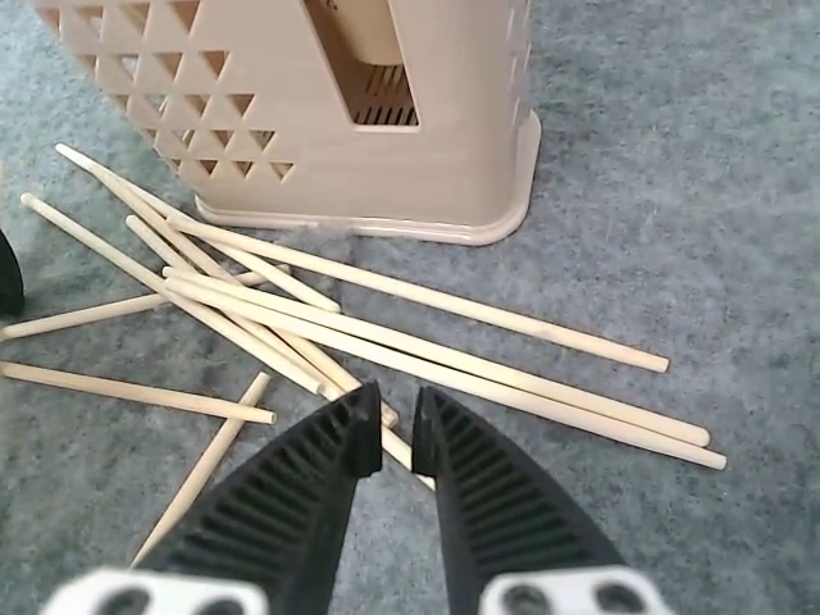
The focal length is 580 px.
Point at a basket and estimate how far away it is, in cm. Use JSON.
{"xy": [423, 168], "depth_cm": 18.9}
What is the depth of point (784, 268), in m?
0.186
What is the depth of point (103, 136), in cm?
29.1
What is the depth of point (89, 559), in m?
0.185
